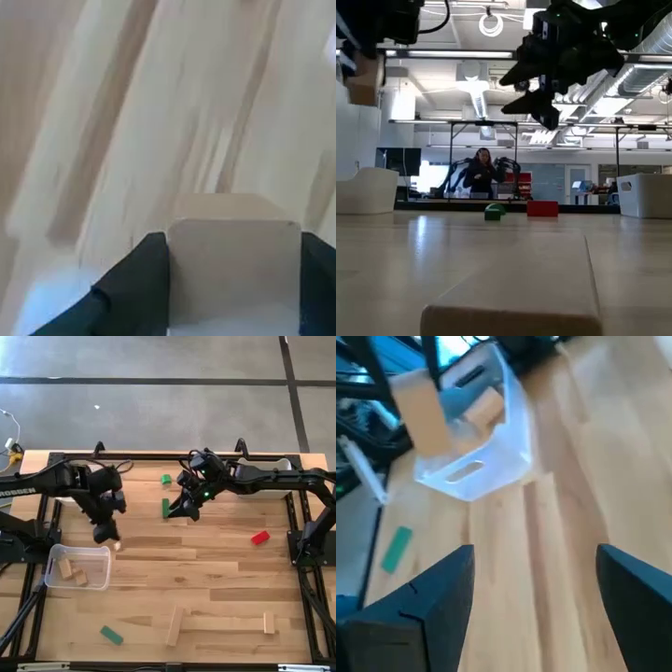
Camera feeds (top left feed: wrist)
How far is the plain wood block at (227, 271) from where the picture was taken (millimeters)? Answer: The camera is 96 mm from the plain wood block at (227, 271).
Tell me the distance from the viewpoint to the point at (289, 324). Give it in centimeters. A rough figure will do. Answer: Its depth is about 10 cm.
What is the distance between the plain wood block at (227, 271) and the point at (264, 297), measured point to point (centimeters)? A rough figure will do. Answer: Close to 1 cm.
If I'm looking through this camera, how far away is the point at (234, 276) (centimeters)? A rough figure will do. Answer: Its depth is about 10 cm.
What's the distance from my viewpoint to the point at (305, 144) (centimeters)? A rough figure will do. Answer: That's 37 cm.
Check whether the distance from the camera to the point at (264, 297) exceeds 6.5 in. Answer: No
